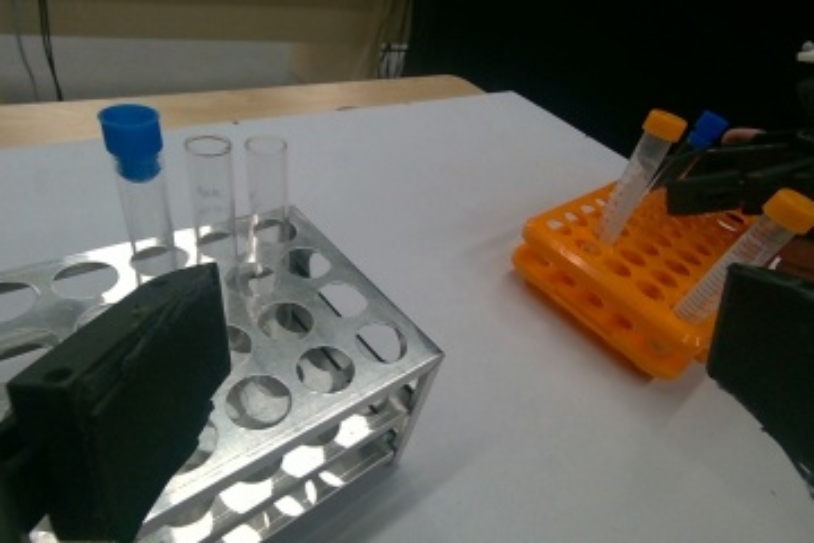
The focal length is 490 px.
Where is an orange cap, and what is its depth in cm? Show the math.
Pixel: (790, 209)
Opposite edges: (772, 197), (813, 224)
Size in the image = sqrt((813 - 772)^2 + (224 - 197)^2) = 49 px
Actual size: about 2.1 cm
Distance from the camera = focal length * actual size / size in the image = 490 * 2.1 / 49 = 21.0 cm
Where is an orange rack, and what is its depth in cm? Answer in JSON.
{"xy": [618, 283], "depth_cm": 28.3}
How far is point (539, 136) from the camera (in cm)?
55.9
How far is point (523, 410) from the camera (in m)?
0.260
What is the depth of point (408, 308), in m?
0.297
